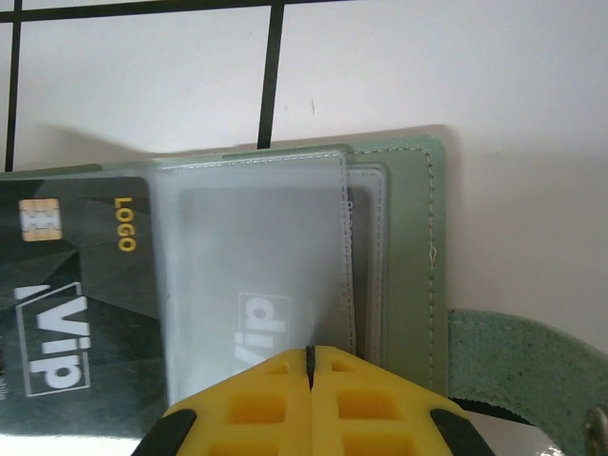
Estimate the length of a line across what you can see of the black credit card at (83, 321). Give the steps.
Real size ≈ 7.4 cm
Endpoints: (83, 179), (83, 434)
Size in the image = 434 - 179 = 255 px
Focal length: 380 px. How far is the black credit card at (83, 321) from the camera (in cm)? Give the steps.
Depth = focal length · real size / size in the image = 380 · 7.4 / 255 = 11.0 cm
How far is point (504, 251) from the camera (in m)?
0.088
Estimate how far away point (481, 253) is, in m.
0.089
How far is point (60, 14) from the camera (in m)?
0.126
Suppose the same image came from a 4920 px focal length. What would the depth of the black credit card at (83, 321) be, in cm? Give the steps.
Depth = focal length · real size / size in the image = 4920 · 7.4 / 255 = 142.8 cm
